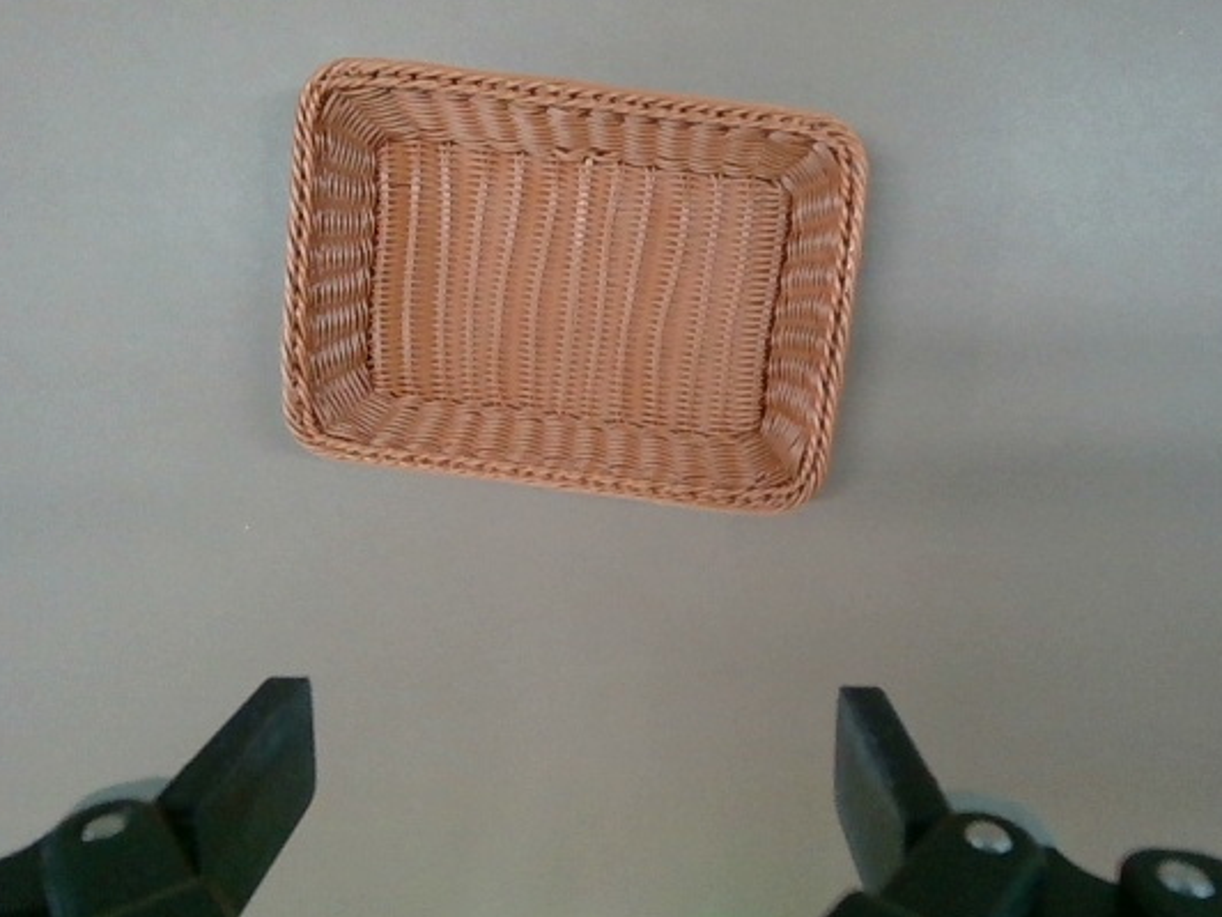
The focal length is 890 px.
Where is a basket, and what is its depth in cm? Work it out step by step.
Position in the image: (582, 286)
Endpoints: (289, 249), (847, 321)
Size in the image = sqrt((847 - 289)**2 + (321 - 249)**2) = 563 px
Physical size ~ 34.4 cm
Depth = focal length * physical size / size in the image = 890 * 34.4 / 563 = 54.4 cm
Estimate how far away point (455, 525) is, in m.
0.631
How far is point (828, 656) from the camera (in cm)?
63.9
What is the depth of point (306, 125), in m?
0.531
